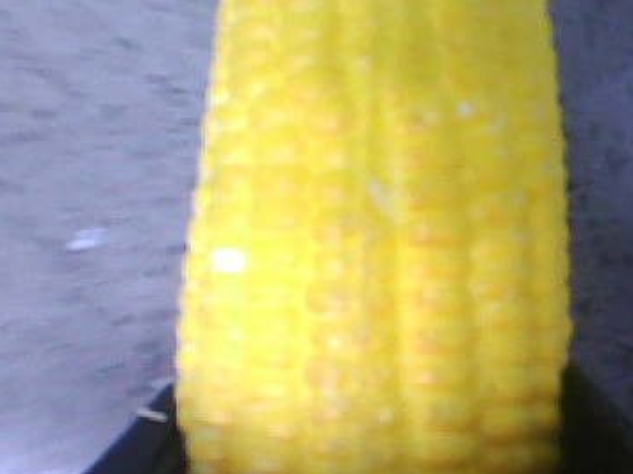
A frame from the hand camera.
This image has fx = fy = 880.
Can you tell how far the spot at pixel x=127, y=289 is from the camera? Answer: Maybe 17.2 centimetres.
Does the camera see the spot at pixel x=325, y=255 at a greater distance than the spot at pixel x=172, y=335? Answer: no
Which one is more distant from the lens: the spot at pixel x=172, y=59 or the spot at pixel x=396, y=441? Answer: The spot at pixel x=172, y=59 sits farther back.
Checking: how far is the spot at pixel x=478, y=127 from my camera right now? Answer: About 9.4 centimetres from the camera.
For this image, determine the depth of the spot at pixel x=493, y=123. Answer: Estimated at 9.4 centimetres.
